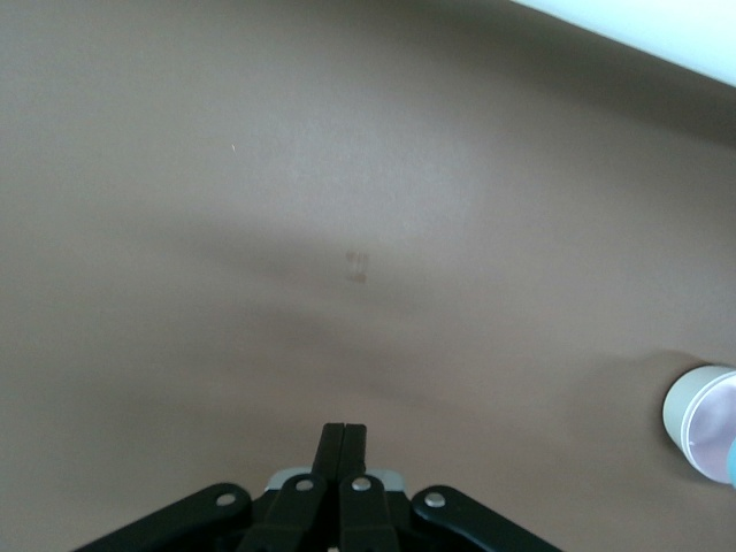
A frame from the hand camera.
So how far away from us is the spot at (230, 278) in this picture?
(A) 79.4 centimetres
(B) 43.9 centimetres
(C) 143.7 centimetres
(B)
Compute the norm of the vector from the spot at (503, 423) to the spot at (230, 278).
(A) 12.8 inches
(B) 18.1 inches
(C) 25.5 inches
(A)
